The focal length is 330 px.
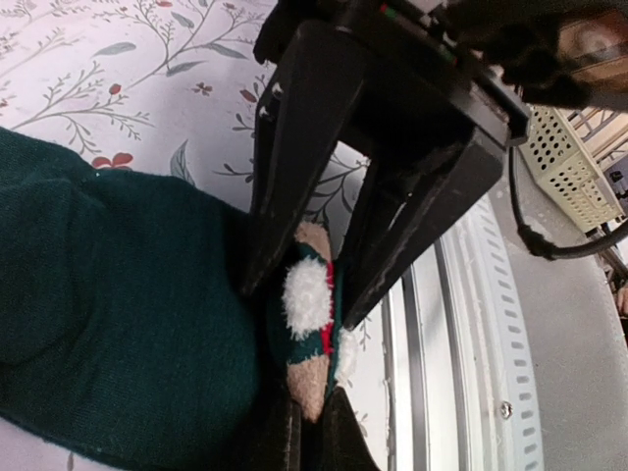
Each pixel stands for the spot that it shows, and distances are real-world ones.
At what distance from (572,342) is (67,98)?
1.293ft

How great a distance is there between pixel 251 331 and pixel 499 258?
0.196 meters

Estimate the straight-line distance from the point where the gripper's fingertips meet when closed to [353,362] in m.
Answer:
0.017

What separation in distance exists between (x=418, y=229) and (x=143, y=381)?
8.7 cm

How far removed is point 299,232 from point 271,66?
0.140 m

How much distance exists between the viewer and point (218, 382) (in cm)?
8.2

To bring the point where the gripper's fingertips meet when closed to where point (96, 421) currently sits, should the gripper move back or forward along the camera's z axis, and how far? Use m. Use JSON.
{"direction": "back", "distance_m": 0.033}

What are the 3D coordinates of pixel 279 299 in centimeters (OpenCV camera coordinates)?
(-0.9, 1.9, 9.1)

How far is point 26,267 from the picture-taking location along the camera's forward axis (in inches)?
2.49

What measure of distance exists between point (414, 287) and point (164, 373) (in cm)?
12.0

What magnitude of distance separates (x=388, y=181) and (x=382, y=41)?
4.9cm

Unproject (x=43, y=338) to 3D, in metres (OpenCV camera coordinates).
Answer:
(-0.065, 0.026, 0.060)

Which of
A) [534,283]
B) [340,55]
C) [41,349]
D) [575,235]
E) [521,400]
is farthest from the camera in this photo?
[575,235]

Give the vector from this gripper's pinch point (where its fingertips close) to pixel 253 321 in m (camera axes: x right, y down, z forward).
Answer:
(-0.017, -0.025, 0.002)

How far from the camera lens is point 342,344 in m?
0.094

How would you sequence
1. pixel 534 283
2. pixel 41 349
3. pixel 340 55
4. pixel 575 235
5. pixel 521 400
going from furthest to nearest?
pixel 575 235, pixel 534 283, pixel 521 400, pixel 340 55, pixel 41 349

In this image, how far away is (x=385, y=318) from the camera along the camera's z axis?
5.45 inches

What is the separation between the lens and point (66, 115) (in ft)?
0.351

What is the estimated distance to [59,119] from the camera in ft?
0.343

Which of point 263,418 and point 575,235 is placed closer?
point 263,418

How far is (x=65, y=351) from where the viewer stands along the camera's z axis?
0.207 ft

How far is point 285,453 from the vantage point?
6.1 cm

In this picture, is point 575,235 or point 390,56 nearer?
point 390,56

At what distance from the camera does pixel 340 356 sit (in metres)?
0.092

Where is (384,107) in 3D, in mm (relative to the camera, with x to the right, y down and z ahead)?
(23, -39, 99)

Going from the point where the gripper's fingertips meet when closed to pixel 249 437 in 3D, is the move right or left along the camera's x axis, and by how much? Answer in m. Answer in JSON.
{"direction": "left", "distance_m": 0.018}
